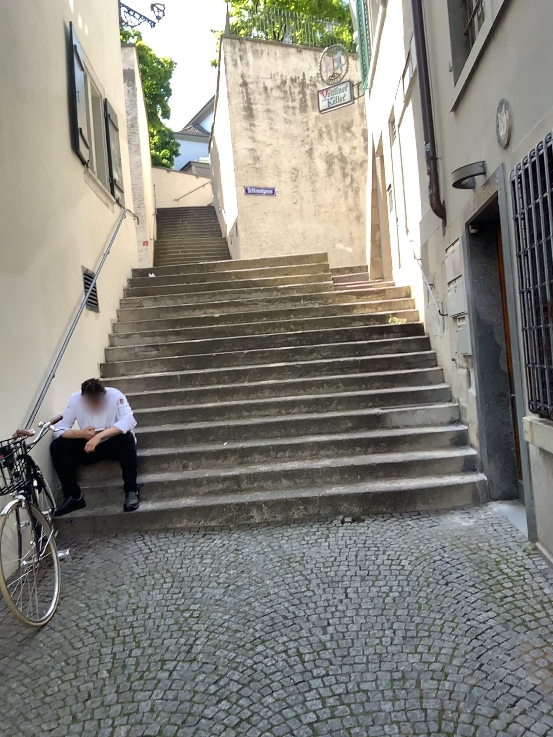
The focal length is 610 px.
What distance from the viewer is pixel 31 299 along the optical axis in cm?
480

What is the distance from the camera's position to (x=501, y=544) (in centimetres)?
381

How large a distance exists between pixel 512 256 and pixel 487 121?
106cm

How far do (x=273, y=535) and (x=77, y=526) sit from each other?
1.55 metres

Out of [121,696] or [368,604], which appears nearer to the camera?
[121,696]

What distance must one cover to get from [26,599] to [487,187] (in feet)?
12.2

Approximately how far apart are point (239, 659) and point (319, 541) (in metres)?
1.45

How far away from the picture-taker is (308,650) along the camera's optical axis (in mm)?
2855

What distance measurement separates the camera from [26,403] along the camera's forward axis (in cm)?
467

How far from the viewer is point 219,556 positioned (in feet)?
13.4

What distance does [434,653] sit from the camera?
272cm

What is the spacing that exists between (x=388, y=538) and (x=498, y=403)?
4.64 feet

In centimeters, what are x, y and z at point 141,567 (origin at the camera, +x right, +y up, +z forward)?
(-88, -130, 397)

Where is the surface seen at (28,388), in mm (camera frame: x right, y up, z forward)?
(-1910, -171, 4719)

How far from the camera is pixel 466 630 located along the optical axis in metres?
2.88

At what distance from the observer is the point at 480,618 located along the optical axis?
2959mm

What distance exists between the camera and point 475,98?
4.03 meters

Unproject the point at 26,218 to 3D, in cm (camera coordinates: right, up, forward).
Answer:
(-195, 115, 477)

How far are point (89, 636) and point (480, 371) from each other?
335 centimetres
